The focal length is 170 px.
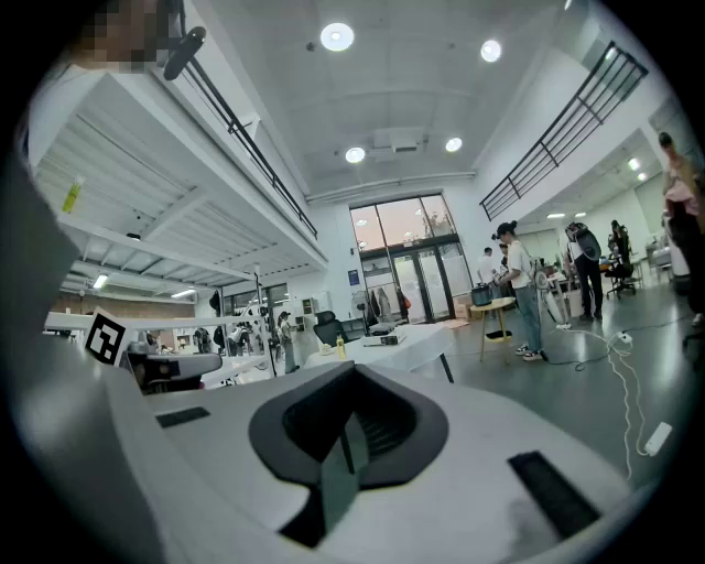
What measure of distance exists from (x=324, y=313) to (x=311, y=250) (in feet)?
6.684

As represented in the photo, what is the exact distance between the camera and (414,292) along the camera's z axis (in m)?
5.001

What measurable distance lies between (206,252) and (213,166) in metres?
2.511

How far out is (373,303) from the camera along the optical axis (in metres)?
4.755

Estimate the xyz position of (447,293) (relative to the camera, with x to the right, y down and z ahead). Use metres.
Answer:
(3.059, 0.541, 4.888)

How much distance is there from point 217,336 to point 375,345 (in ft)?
5.834

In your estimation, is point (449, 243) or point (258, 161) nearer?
point (258, 161)

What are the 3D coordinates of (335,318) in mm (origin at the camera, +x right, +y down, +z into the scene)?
(-241, 589, 2261)

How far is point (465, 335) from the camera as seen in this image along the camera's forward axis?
2.993 metres

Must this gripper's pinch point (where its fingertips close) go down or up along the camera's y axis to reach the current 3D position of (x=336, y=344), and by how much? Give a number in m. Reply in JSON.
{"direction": "down", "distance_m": 0.782}

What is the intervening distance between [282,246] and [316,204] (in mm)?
3147

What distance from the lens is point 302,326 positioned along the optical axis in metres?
4.399

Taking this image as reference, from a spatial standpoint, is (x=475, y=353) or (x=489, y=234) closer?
(x=475, y=353)

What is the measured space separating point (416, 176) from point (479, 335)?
16.663ft

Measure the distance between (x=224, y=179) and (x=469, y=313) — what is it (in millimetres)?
5612

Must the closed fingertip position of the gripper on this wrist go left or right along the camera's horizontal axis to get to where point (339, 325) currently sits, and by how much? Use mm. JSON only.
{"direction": "left", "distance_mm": 172}

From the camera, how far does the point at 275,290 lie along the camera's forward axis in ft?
17.785

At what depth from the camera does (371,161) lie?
195.49 inches

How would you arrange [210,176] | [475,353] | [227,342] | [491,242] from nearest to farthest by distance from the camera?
[210,176] → [227,342] → [475,353] → [491,242]

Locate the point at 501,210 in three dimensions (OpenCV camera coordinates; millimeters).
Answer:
(4849, -2144, 4091)

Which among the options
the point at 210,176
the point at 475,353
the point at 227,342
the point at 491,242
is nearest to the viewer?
the point at 210,176

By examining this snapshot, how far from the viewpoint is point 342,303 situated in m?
4.920

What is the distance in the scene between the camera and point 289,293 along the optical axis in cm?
511.1

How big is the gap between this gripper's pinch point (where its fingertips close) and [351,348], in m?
1.393

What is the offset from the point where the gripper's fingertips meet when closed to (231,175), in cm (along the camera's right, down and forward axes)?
(-124.3, -110.1, 122.3)

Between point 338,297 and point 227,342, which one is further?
point 338,297

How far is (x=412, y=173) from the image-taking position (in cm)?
531.1
